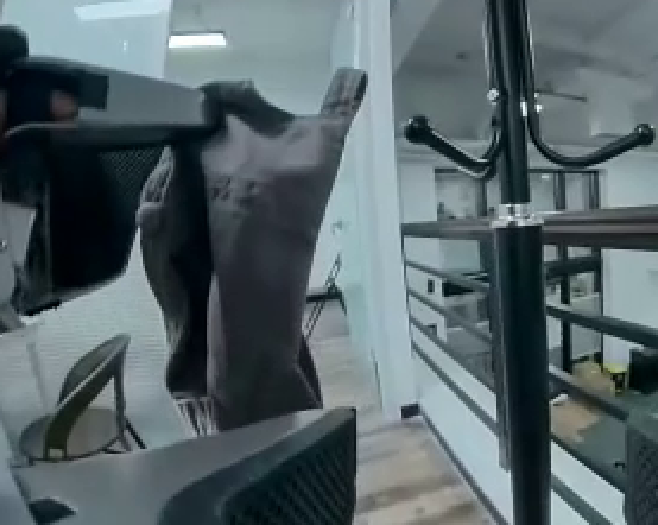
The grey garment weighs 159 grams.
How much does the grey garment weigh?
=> 159 grams
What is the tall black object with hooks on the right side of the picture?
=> A coat rack
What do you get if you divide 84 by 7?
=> Dividing 84 by 7 gives 12.
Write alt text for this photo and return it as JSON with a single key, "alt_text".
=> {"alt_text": "A grey garment held up by a gripper in an indoor space, near a black coat rack and a railing"}
What depth does the camera see the surface at 469,77 at? Report lengths in m. Just the number.
=> 4.25
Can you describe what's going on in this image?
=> A dark gripper holds up a piece of grey fabric that looks like clothing, with a black stand, a railing, a chair and a wood-look floor around it.
